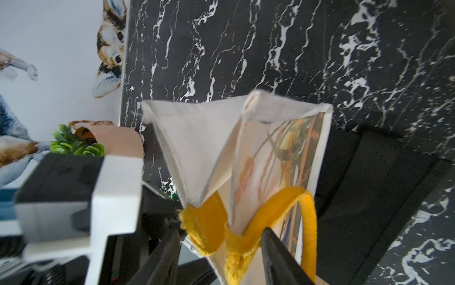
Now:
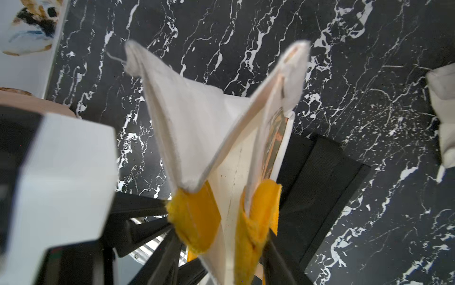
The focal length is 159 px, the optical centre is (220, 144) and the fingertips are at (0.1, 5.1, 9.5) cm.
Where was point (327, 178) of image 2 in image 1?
[383, 177]
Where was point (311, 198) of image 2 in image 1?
[361, 201]
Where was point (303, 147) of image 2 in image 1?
[349, 142]
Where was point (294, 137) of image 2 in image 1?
[335, 132]
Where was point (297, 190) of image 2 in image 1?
[342, 192]
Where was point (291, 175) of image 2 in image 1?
[336, 174]
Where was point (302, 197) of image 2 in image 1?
[349, 200]
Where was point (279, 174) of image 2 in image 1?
[323, 173]
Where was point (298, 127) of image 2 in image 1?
[340, 120]
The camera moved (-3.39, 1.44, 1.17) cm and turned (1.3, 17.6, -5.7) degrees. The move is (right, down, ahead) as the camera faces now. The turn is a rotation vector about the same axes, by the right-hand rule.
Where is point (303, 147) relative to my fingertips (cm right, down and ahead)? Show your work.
Same point in image 1: (349, 142)
Lens distortion: small
Without the rotation = (349, 142) rotated by (-1.3, -17.6, 5.7) degrees = (282, 154)
Parallax in x = 282 - 303 = -21 px
Pixels from centre = 282 - 220 = 62 px
Depth = (focal length * move right - pixels from centre * move ahead) / parallax = (159 * (-3.39) - 62 * 1.17) / (-21) = (-539.01 - 72.54) / (-21) = -611.55 / (-21) = 29.1 cm
Right of the camera = (x - centre x) * depth / focal length = (303 - 220) * 29.1 / 159 = 15.2 cm
Down from the camera = (y - centre y) * depth / focal length = (147 - 144) * 29.1 / 159 = 0.5 cm
From the fingertips = (right, down, depth) - fingertips = (15.2, 0.5, 29.1) - (0.1, 5.1, 9.5) = (15.1, -4.6, 19.6) cm
Between the fingers? no
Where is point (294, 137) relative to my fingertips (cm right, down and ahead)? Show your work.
Same point in image 1: (335, 132)
Lens distortion: small
Without the rotation = (335, 132) rotated by (-1.3, -17.6, 5.7) degrees = (273, 145)
Parallax in x = 273 - 294 = -21 px
Pixels from centre = 273 - 220 = 53 px
Depth = (focal length * move right - pixels from centre * move ahead) / parallax = (159 * (-3.39) - 53 * 1.17) / (-21) = (-539.01 - 62.01) / (-21) = -601.02 / (-21) = 28.6 cm
Right of the camera = (x - centre x) * depth / focal length = (294 - 220) * 28.6 / 159 = 13.3 cm
Down from the camera = (y - centre y) * depth / focal length = (137 - 144) * 28.6 / 159 = -1.3 cm
From the fingertips = (right, down, depth) - fingertips = (13.3, -1.3, 28.6) - (0.1, 5.1, 9.5) = (13.2, -6.4, 19.1) cm
Between the fingers? no
